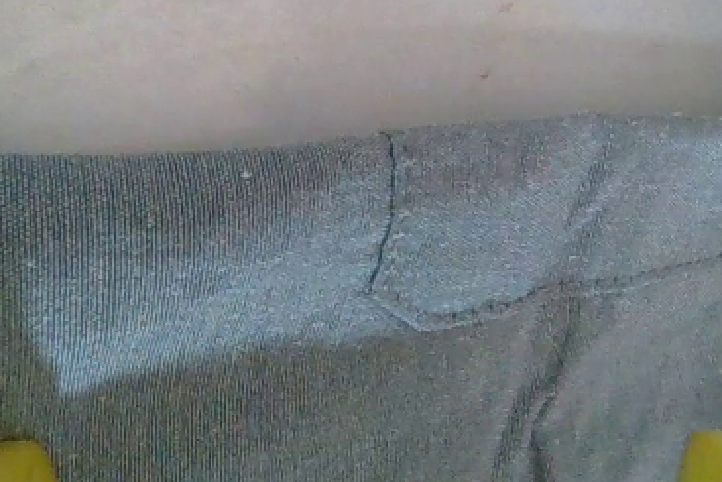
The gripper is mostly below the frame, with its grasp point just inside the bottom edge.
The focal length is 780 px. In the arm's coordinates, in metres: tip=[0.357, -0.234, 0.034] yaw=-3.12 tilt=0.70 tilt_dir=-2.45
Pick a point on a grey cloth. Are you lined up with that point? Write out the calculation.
Grey cloth: at (362, 398)
Going straight down, the gripper lands at: (313, 449)
Offset right in the image ≈ 0.008 m
Offset up in the image ≈ 0.005 m
Image right, in the arm's axes = (cos(yaw), sin(yaw)) = (cos(-3.12), sin(-3.12)) = (-1.000, -0.022)
Image up, in the arm's axes = (-sin(yaw), cos(yaw)) = (0.022, -1.000)
Move = offset right · image right + offset up · image up = 0.008 · (-1.000, -0.022) + 0.005 · (0.022, -1.000) = (-0.008, -0.005) m
Target = tip + move = (0.357, -0.234) + (-0.008, -0.005) = (0.349, -0.239) m
Length of the move = √((-0.008)² + (-0.005)²) = 0.009 m
Lined up (within 0.02 m)? 0.009 < 0.02, so yes
